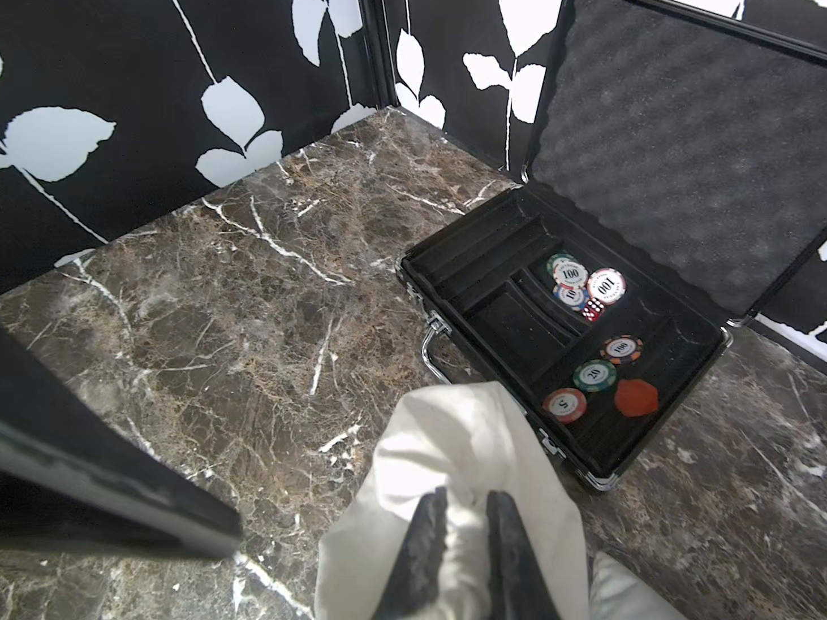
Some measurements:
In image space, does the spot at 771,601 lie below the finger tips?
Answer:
yes
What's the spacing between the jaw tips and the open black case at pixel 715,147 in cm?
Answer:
36.2
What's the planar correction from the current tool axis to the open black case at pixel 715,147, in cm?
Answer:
right 21.8; up 4.5
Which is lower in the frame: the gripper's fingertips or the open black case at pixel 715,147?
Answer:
the gripper's fingertips
